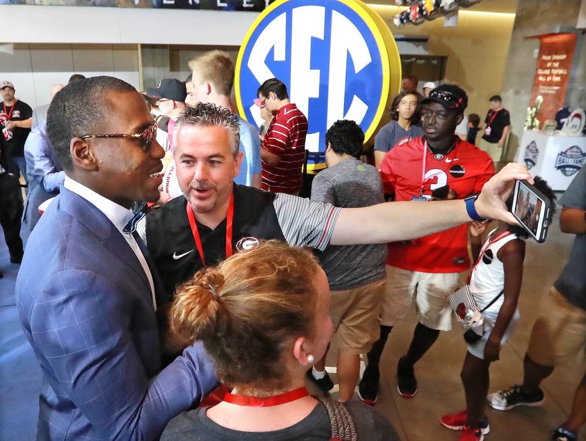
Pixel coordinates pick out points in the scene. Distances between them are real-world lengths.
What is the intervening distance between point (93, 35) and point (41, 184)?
17.3ft

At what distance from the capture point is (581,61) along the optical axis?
8023mm

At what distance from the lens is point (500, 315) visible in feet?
6.81

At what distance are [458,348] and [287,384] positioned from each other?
2790mm

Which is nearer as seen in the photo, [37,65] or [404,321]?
[404,321]

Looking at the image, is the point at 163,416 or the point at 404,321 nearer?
the point at 163,416

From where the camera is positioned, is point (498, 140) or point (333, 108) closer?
point (333, 108)

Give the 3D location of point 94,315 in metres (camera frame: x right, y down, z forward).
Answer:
(-0.40, 0.19, 0.86)

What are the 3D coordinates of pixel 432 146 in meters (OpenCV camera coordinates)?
(0.83, -0.45, 2.59)

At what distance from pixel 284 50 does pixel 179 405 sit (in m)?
2.23

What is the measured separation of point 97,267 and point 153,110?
3247mm

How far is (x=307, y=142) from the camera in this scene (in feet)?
10.3

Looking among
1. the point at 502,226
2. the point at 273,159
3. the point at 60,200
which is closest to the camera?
the point at 60,200

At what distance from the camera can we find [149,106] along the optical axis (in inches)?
51.0

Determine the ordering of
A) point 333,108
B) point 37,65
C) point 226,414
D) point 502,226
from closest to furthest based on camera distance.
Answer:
point 226,414, point 502,226, point 333,108, point 37,65

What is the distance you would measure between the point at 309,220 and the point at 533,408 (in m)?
2.20

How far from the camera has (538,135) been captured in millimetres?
8180

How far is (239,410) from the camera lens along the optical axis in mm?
869

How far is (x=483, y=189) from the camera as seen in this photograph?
4.28ft

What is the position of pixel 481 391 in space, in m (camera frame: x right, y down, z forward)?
(1.00, 0.91, 2.29)

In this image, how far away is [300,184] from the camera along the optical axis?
355 cm

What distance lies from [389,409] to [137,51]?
8187 mm

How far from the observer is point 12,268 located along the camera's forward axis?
455cm
